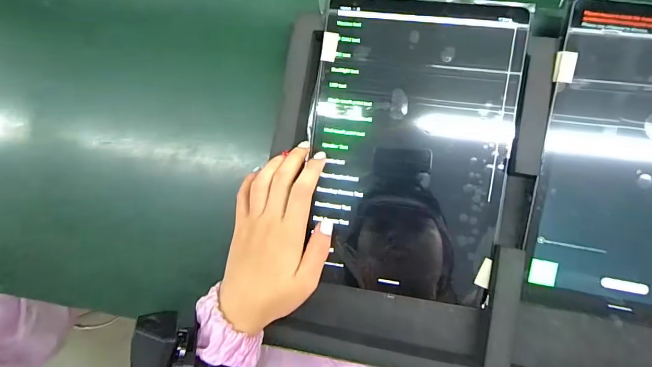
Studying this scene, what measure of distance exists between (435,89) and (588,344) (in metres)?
0.249

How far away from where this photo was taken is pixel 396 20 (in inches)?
12.69

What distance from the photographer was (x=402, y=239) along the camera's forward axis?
337 millimetres

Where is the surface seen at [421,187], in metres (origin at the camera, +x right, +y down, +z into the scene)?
(0.084, 0.003, 0.332)

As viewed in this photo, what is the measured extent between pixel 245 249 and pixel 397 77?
0.196 metres

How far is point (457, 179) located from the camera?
326 millimetres

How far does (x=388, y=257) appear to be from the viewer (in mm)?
338

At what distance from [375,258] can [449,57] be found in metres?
0.187

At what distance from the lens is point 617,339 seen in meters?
0.312

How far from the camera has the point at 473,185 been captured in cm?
32.2

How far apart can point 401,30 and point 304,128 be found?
4.70 inches

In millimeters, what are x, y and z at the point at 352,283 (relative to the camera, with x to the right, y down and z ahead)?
(24, 90, 339)

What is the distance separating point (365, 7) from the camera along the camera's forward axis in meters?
0.323

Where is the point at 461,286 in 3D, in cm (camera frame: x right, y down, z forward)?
(11.6, 8.8, 32.5)

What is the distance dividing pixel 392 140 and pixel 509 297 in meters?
0.161

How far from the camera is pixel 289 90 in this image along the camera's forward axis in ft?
1.114

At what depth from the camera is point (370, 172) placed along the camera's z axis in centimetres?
33.4

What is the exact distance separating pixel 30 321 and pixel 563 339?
837 millimetres
